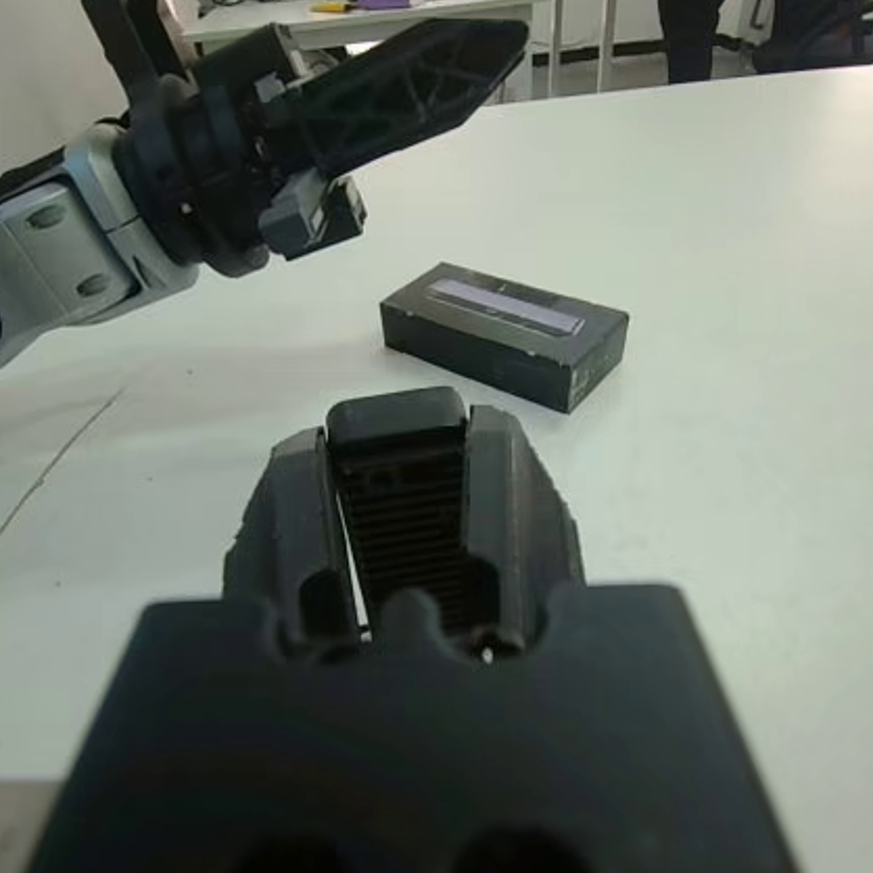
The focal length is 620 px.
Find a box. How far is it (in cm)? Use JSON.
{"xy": [544, 347], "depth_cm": 27.1}
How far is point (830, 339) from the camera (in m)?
0.301
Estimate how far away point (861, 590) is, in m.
0.199
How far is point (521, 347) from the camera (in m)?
0.273
